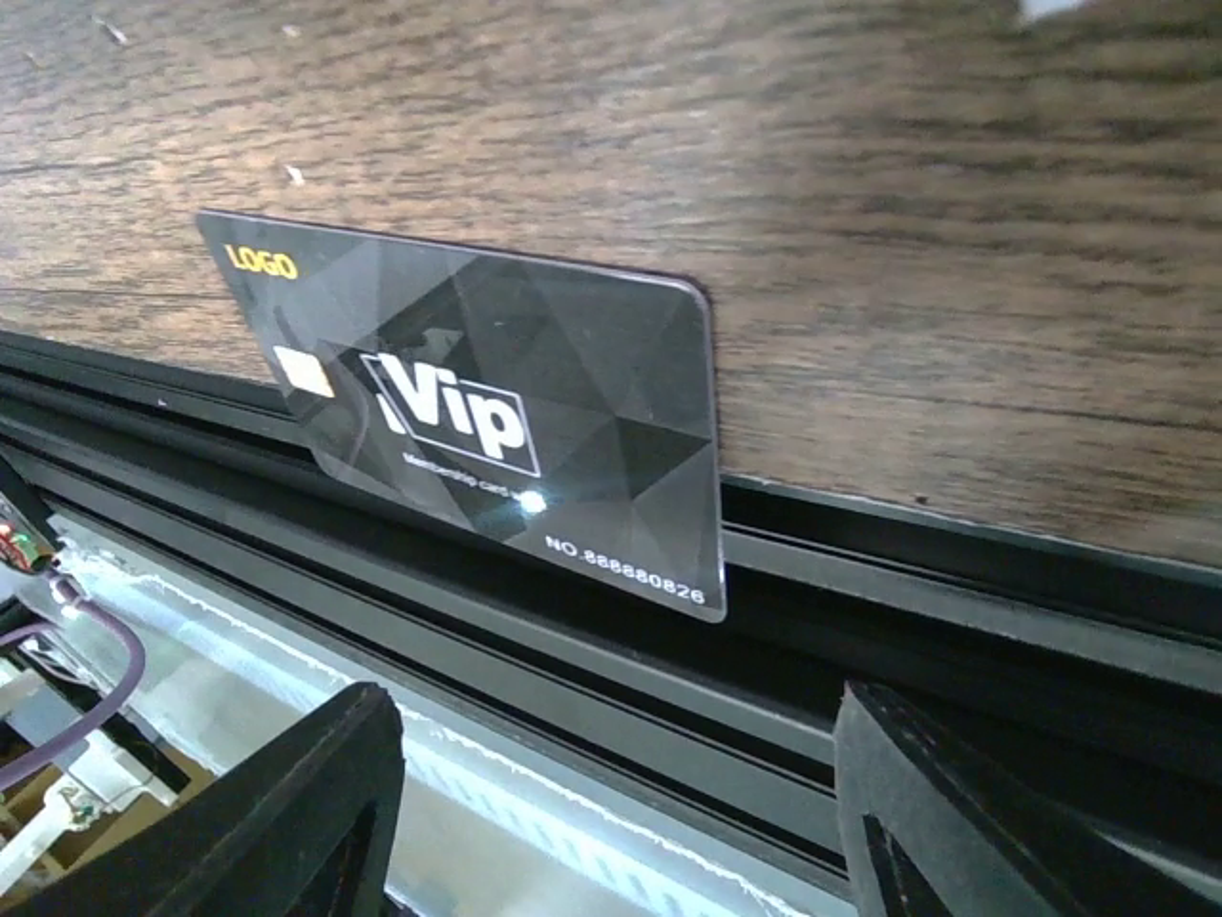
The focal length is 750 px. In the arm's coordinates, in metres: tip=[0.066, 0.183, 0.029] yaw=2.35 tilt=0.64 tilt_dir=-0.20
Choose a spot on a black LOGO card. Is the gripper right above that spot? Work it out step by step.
Black LOGO card: pixel (524, 400)
Where the gripper would land: (696, 608)
Error right in the image ≈ -0.027 m
Error up in the image ≈ 0.028 m
Image right, in the arm's axes = (cos(yaw), sin(yaw)) = (cos(2.35), sin(2.35)) = (-0.703, 0.711)
Image up, in the arm's axes = (-sin(yaw), cos(yaw)) = (-0.711, -0.703)
Move = error right × image right + error up × image up = -0.027 × (-0.703, 0.711) + 0.028 × (-0.711, -0.703) = (-0.001, -0.039) m
Target = tip + move = (0.066, 0.183) + (-0.001, -0.039) = (0.065, 0.144) m
Distance to move = √((-0.001)² + (-0.039)²) = 0.039 m
Lined up (within 0.02 m)? 0.039 ≥ 0.02, so no
